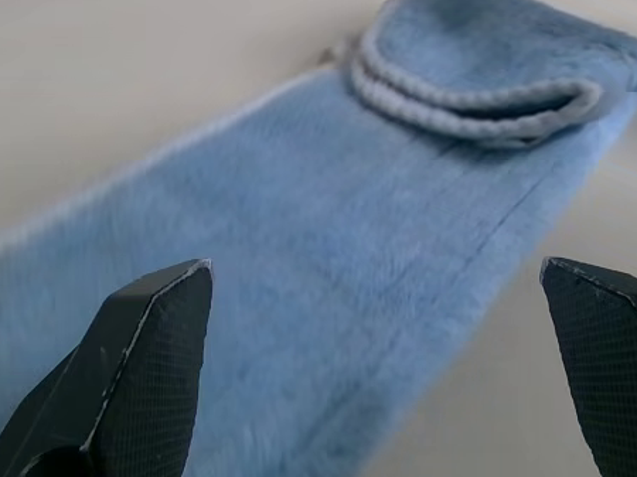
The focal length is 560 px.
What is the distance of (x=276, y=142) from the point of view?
20.7 centimetres

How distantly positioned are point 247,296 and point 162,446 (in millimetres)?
78

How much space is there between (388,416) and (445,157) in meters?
0.110

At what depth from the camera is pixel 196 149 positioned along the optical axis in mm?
200

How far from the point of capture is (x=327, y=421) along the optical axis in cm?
13.0

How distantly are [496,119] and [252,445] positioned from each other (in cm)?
15.7

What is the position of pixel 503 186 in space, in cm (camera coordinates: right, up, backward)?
(6.7, 1.9, -20.2)

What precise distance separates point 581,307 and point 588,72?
6.33 inches

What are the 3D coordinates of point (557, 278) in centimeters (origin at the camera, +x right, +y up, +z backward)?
(4.3, -0.7, -10.0)

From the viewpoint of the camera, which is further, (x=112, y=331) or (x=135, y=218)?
(x=135, y=218)

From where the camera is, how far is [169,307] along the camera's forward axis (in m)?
0.082

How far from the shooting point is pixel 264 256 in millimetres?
164

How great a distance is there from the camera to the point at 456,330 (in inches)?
6.10

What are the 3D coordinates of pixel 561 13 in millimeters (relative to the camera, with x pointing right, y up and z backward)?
(108, 100, -245)

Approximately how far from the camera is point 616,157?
23.1 cm

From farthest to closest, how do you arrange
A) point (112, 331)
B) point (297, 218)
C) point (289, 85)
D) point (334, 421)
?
point (289, 85), point (297, 218), point (334, 421), point (112, 331)

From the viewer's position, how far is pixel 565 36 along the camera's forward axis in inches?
9.28

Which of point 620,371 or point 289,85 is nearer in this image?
point 620,371

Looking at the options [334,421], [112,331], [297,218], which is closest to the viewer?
[112,331]

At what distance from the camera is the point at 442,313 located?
15.9 cm

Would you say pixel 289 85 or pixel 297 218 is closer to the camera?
pixel 297 218

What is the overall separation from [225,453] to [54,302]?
6.2cm

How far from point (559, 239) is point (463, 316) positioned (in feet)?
0.183
